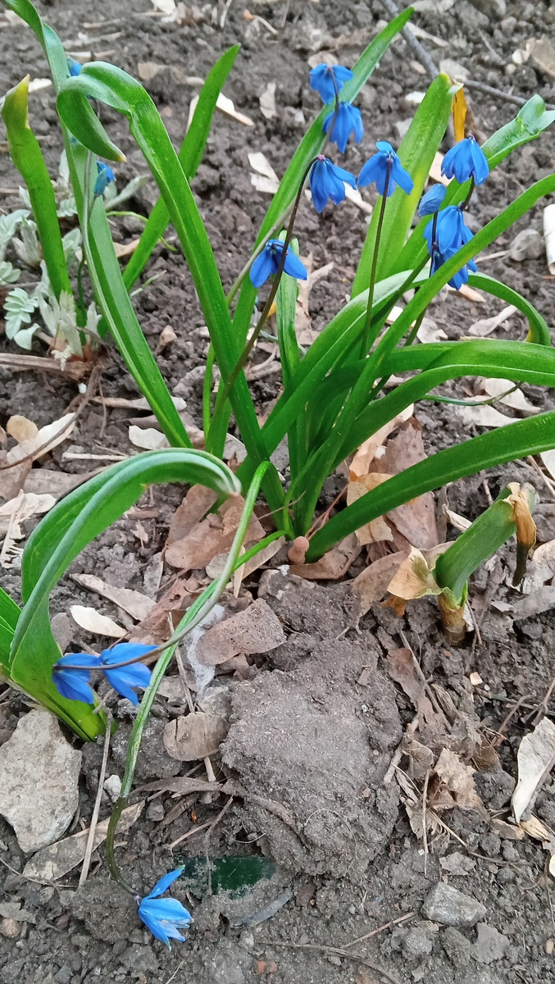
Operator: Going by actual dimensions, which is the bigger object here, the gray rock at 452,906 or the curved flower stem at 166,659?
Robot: curved flower stem
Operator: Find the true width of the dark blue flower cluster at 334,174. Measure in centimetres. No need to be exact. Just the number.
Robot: 3
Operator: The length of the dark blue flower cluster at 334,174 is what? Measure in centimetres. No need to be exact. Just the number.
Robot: 8
